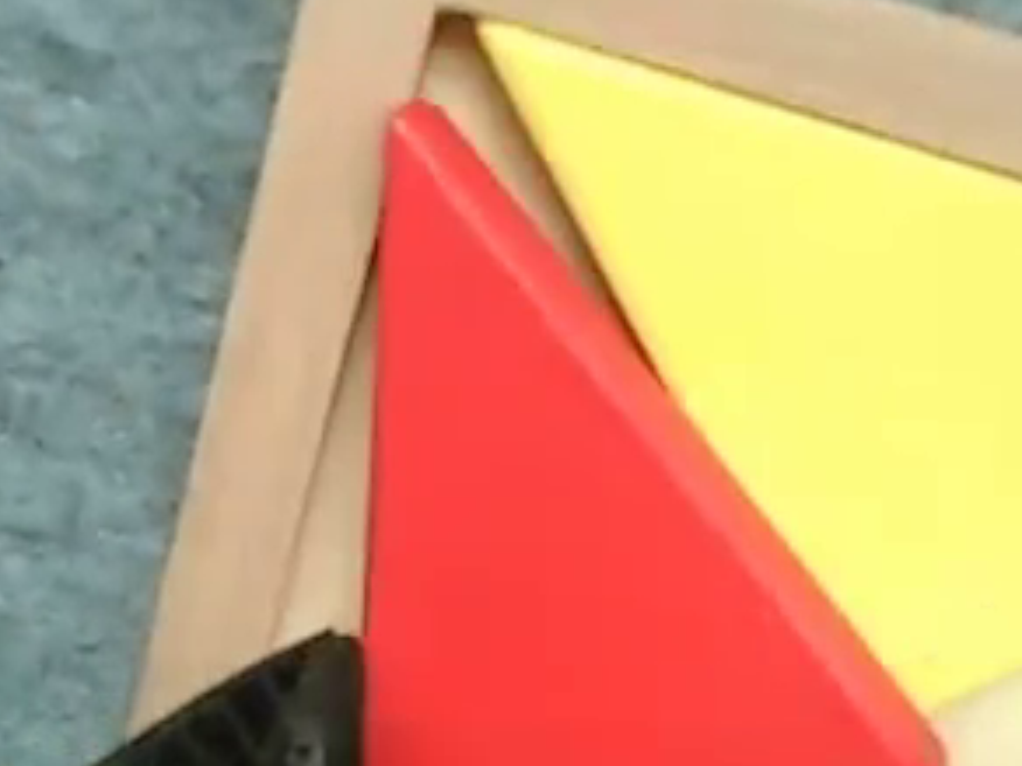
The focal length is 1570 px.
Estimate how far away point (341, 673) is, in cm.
12.4
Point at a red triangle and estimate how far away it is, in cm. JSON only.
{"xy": [631, 725], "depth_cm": 12.4}
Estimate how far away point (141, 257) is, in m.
0.135
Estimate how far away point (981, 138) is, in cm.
11.9
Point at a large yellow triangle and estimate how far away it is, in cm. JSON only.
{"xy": [1020, 410], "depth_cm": 12.5}
